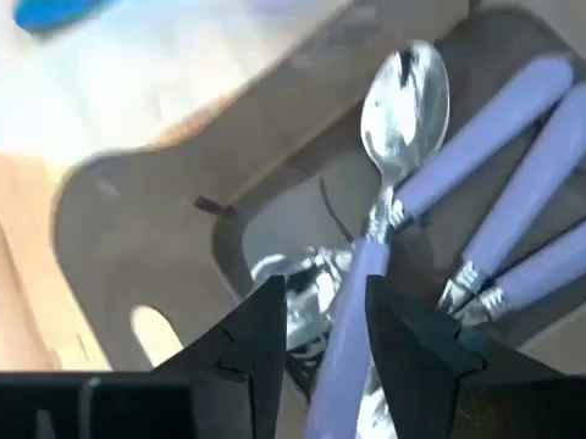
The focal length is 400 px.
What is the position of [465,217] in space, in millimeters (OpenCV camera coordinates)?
(70, -1, 161)

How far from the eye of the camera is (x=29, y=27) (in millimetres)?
227

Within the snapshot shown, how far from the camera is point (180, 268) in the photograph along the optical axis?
194 millimetres

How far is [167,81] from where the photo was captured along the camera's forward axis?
20.6 cm

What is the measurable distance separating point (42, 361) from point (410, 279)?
194 mm

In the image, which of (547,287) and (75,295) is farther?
(75,295)

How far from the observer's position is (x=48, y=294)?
212mm

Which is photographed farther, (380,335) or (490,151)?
(490,151)

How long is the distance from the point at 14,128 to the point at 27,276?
0.087m

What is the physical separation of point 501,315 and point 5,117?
11.05 inches

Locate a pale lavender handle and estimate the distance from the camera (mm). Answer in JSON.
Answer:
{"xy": [443, 168], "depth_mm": 158}

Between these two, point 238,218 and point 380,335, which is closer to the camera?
point 380,335

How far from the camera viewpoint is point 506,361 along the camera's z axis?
2.42 inches

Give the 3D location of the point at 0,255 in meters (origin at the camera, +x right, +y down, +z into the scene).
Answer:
(-0.166, 0.020, 0.223)

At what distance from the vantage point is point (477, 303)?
0.490ft

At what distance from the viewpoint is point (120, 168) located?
209mm

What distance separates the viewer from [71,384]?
0.112 ft

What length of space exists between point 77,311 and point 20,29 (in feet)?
0.569
